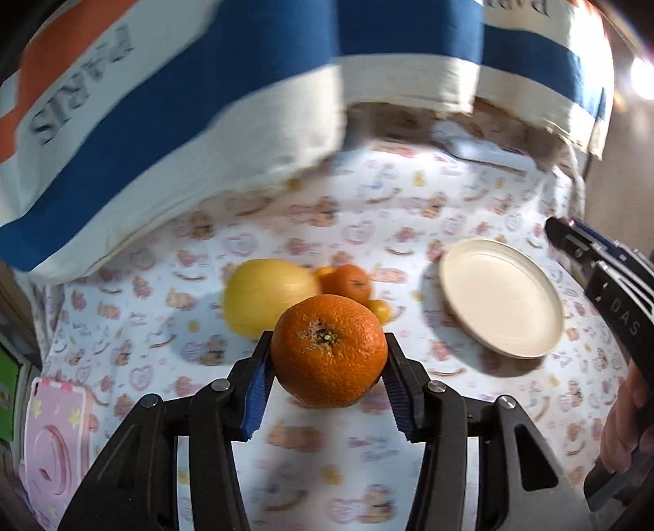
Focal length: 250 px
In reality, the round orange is 2 inches wide.
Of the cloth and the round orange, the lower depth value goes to the round orange.
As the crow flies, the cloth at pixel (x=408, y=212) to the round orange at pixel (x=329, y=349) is 9 inches.
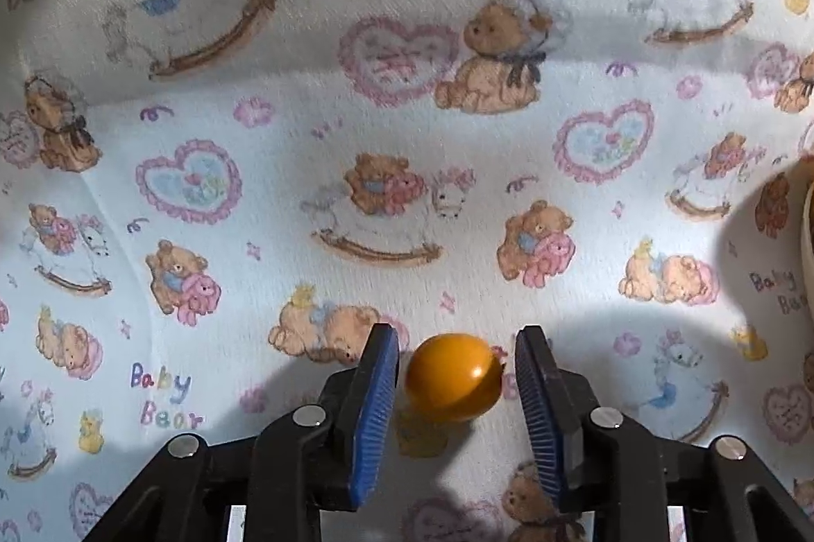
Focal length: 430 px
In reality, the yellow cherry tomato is 1 inch wide.
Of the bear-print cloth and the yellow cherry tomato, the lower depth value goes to the bear-print cloth.
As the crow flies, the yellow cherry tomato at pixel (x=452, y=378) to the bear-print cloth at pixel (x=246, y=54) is 4 inches.
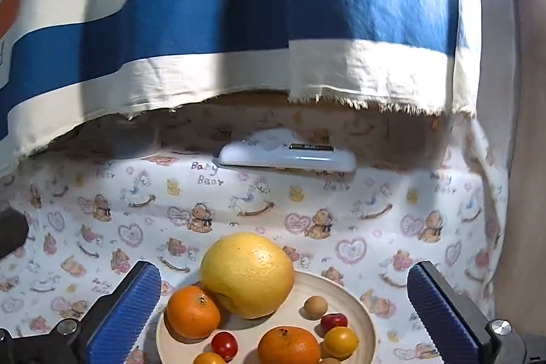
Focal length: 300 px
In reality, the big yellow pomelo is 3 inches wide.
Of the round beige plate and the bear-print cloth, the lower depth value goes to the round beige plate.
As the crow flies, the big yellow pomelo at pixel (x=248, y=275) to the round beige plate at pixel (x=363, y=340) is 5 inches.
